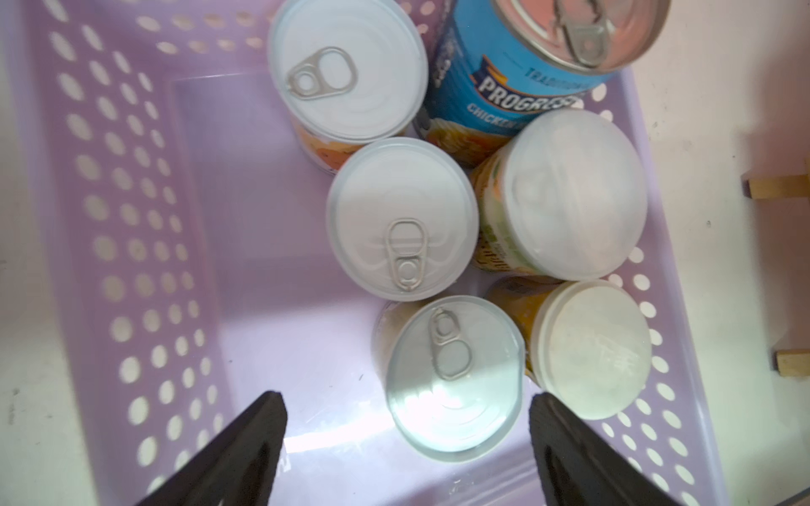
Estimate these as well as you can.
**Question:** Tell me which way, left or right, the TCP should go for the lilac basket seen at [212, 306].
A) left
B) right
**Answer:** A) left

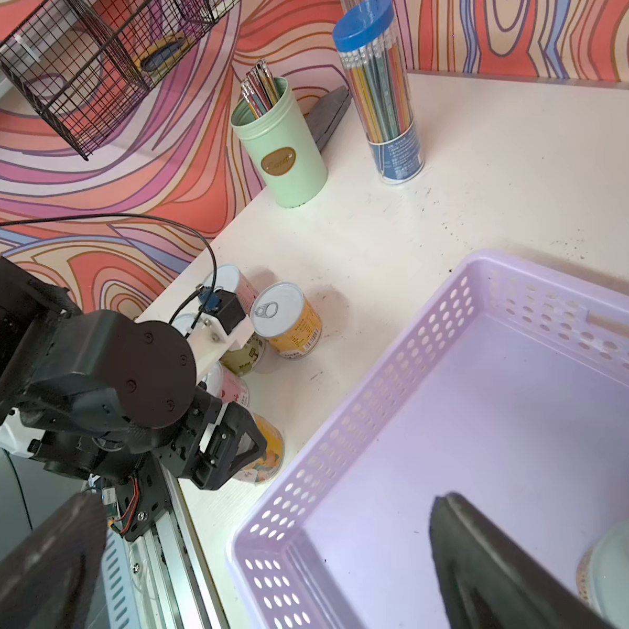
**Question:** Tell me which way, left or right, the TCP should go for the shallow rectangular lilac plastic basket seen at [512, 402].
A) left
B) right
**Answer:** B) right

